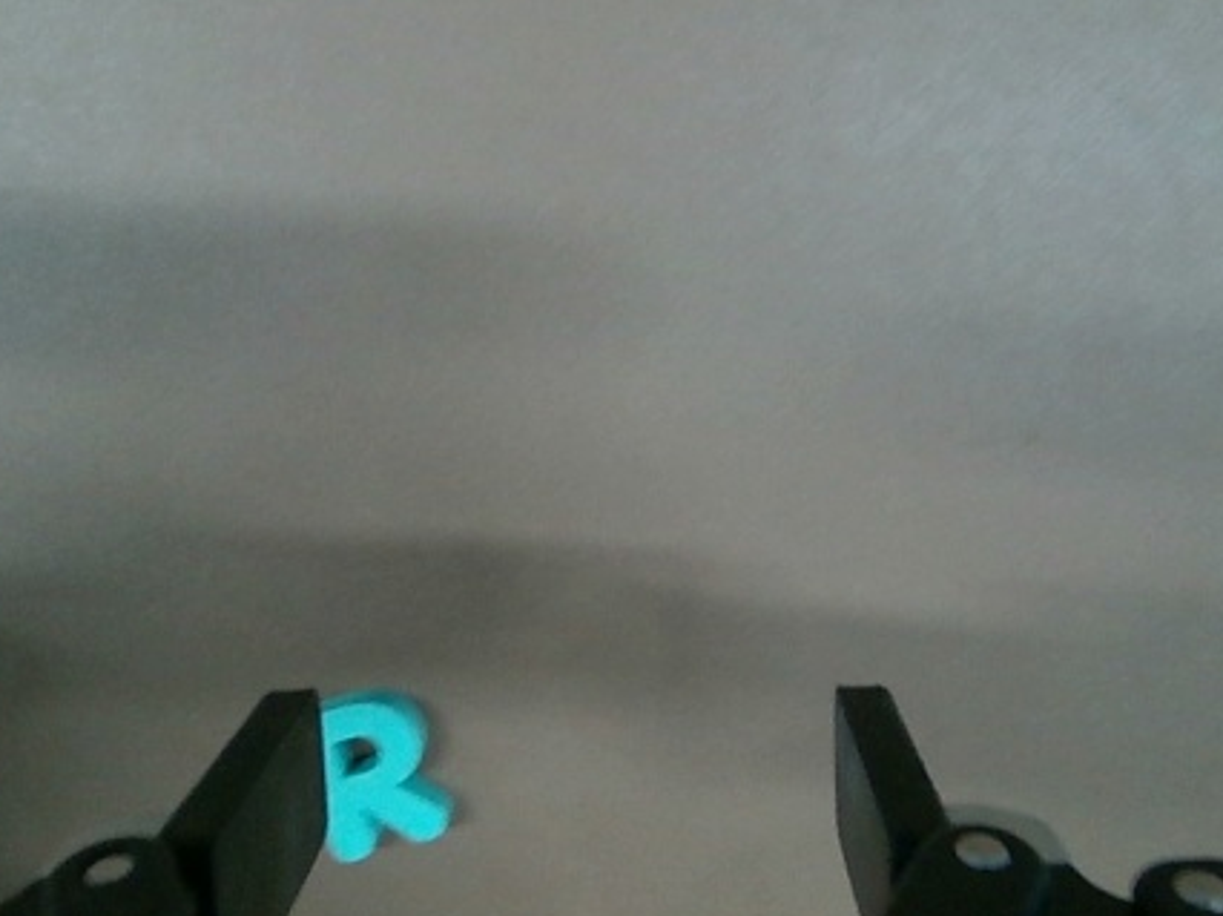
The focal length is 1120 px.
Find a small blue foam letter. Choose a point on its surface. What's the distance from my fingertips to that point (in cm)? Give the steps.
Where the fingertips would meet: at (579, 722), depth: about 16.4 cm
Small blue foam letter: at (374, 788), depth: about 23.6 cm
Forward = object depth - fingertip depth = 23.6 - 16.4 = 7.2 cm
Right of the fingertips: about -4.8 cm
Down from the fingertips: about 4.1 cm
Straight-line distance = sqrt(forward^2 + right^2 + down^2) = sqrt(7.2^2 + (-4.8)^2 + 4.1^2) = 9.6 cm
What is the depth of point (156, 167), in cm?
22.9
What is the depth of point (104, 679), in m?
0.239
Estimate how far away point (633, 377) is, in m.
0.235
